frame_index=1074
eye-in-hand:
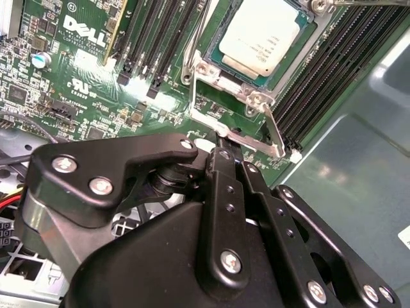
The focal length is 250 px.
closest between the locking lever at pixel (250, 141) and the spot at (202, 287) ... The spot at (202, 287)
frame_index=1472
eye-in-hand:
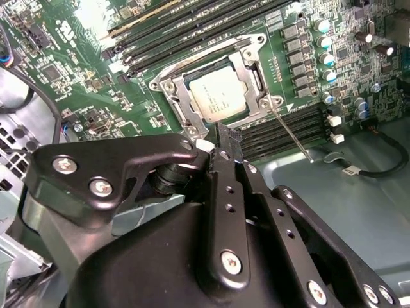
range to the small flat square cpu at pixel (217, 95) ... 21.5cm
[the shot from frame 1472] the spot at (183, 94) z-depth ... 21.5cm
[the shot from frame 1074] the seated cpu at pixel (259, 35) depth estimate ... 16.3cm
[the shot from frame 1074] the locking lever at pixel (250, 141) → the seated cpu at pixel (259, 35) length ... 6.8cm
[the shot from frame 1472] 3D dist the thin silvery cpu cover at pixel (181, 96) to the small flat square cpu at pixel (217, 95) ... 3.2cm
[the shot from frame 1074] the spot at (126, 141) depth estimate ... 9.5cm
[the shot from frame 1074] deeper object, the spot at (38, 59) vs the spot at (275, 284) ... The spot at (38, 59)
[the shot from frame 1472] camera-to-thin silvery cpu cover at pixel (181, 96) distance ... 21.6cm
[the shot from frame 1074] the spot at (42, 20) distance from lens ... 15.5cm
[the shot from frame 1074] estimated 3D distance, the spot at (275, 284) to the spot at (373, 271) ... 4.6cm
